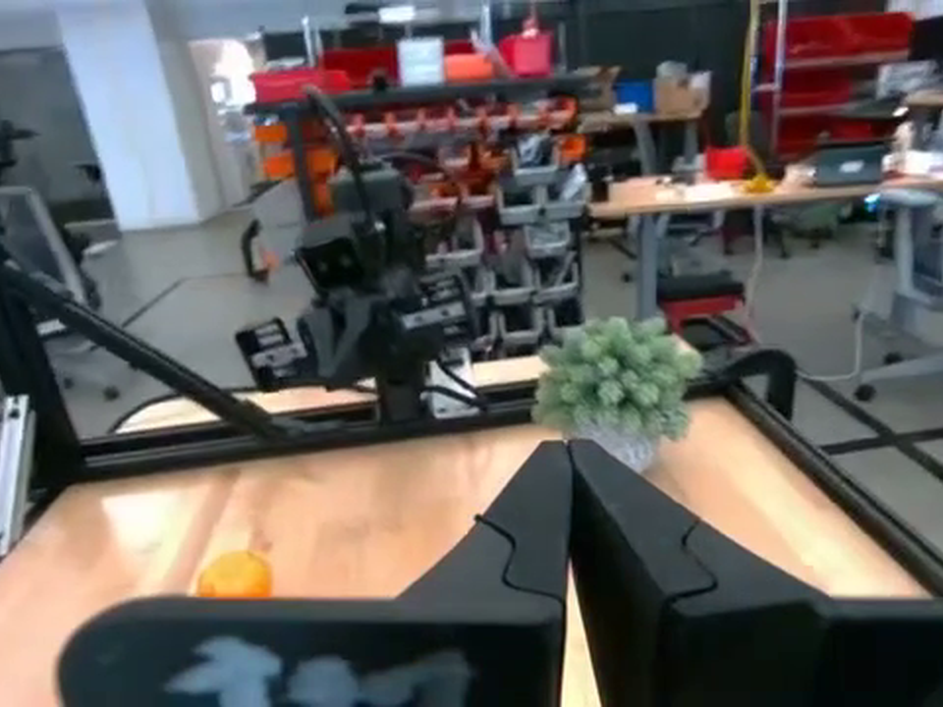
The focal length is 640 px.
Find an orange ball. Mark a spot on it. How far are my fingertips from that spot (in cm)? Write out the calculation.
Where the fingertips would meet: at (563, 464), depth ~ 10.9 cm
Orange ball: at (234, 578), depth ~ 45.4 cm
Ahead = object depth - fingertip depth = 45.4 - 10.9 = 34.5 cm
Right of the fingertips ~ -20.2 cm
Down from the fingertips ~ 14.1 cm
Straight-line distance = sqrt(ahead**2 + right**2 + down**2) = sqrt(34.5**2 + (-20.2)**2 + 14.1**2) = 42.4 cm
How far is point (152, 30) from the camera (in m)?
4.16
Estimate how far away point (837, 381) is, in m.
2.37
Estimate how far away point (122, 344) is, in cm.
61.3
